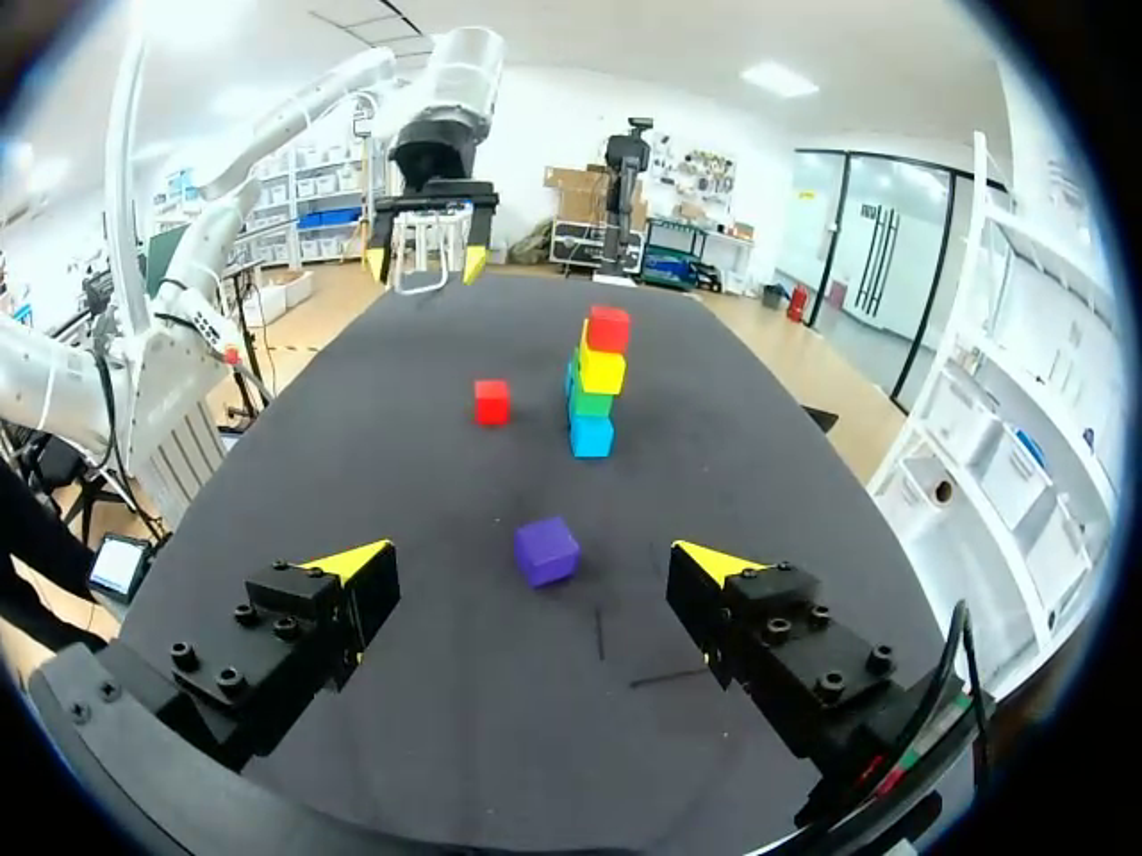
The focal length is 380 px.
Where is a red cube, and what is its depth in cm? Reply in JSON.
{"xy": [493, 396], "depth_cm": 34.1}
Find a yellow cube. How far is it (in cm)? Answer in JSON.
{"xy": [600, 370], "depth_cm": 29.9}
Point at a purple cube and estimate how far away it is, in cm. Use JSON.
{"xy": [545, 544], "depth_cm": 21.3}
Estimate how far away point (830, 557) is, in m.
0.238
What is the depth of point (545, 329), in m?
0.560
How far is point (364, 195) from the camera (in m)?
3.519
